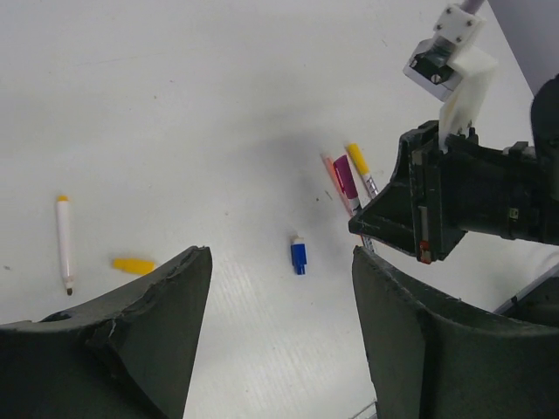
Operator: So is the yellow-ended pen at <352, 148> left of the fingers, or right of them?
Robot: To center on the yellow-ended pen at <352, 148>, the arm must translate right.
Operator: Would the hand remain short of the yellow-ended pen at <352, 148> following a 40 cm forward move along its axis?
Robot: no
